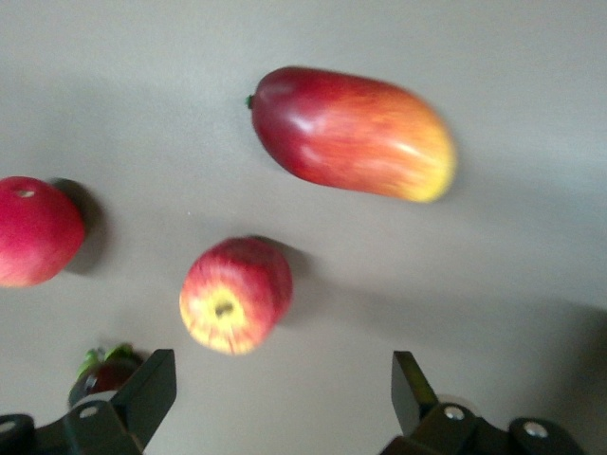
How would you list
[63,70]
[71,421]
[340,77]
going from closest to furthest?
1. [71,421]
2. [340,77]
3. [63,70]

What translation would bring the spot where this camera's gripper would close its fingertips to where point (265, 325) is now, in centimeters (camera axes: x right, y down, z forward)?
(-1.5, -0.5, 5.8)

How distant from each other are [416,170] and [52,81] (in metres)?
0.27

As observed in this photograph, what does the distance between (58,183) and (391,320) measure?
11.14 inches

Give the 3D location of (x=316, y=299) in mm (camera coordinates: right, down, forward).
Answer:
(7, 50, 275)

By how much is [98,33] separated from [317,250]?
0.22 metres

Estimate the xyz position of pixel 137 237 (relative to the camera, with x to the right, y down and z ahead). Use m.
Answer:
(-0.135, 0.005, 0.292)

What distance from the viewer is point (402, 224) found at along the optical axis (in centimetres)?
24.9

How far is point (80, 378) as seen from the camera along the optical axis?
0.29 meters

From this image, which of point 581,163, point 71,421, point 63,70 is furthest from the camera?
point 63,70

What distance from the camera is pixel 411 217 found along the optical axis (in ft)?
0.81

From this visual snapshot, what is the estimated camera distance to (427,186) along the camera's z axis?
20.1 centimetres

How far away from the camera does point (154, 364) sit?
0.14 m

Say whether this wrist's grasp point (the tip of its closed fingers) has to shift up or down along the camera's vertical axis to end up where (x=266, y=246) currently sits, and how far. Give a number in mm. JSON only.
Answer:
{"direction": "up", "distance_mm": 52}

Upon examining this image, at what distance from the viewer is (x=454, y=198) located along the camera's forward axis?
0.24 metres

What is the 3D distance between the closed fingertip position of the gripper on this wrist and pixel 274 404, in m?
0.16

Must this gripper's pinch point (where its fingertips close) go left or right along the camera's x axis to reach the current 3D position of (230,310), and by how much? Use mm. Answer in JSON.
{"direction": "left", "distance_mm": 35}

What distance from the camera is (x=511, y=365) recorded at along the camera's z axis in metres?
0.26

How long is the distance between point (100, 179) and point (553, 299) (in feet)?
1.11

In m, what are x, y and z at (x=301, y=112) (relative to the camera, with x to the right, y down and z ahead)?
(-0.003, -0.062, 0.191)

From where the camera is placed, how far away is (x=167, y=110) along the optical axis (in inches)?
10.30

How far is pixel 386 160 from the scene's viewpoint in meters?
0.19

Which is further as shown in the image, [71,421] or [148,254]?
[148,254]

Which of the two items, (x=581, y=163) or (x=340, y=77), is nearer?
(x=340, y=77)

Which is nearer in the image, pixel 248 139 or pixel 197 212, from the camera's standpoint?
pixel 248 139

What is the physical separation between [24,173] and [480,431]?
1.171 ft

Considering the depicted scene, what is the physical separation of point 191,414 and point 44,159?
0.25m
